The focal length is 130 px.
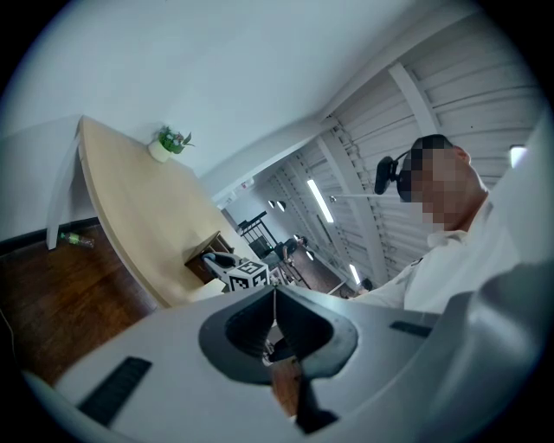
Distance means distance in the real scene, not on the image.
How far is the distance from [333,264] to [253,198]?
11.949 ft

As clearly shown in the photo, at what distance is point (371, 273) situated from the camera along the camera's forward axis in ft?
10.767

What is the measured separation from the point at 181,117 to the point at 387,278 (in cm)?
464.5

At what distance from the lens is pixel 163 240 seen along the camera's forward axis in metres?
0.323

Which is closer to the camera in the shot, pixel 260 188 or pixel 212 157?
pixel 212 157

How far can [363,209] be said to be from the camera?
2250mm

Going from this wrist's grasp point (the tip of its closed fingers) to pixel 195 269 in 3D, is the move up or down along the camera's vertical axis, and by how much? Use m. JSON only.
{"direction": "down", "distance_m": 0.105}

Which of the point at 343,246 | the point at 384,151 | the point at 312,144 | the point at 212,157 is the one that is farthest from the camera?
the point at 343,246

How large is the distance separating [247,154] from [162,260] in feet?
5.071

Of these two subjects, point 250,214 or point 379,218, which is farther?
point 250,214

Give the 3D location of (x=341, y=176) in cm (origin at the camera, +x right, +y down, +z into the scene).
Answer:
(112.2, -76.5, 207.5)

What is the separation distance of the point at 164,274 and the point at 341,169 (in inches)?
97.47

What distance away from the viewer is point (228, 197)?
2176 mm

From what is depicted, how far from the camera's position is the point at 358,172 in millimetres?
2054

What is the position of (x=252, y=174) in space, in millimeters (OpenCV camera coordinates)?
(-356, -674, 1813)

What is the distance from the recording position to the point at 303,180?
3.816m

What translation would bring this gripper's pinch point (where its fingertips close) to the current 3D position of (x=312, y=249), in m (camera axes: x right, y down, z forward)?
(1.235, 0.971, 4.365)

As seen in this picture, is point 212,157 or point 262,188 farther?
point 262,188

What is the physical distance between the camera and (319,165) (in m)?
2.943

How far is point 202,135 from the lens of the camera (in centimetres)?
73.0

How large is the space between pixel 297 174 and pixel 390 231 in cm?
283.1

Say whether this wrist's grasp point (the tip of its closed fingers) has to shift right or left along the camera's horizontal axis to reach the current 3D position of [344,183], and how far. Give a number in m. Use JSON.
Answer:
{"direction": "right", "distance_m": 1.194}

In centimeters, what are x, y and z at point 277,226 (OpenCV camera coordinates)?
(1.8, 20.7, 488.8)

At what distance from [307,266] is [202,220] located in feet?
13.793

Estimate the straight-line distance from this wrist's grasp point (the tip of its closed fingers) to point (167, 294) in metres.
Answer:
0.320

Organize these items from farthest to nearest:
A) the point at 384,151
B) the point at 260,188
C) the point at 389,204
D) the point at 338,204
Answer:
the point at 260,188 > the point at 338,204 > the point at 389,204 > the point at 384,151

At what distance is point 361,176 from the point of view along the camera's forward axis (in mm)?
2055
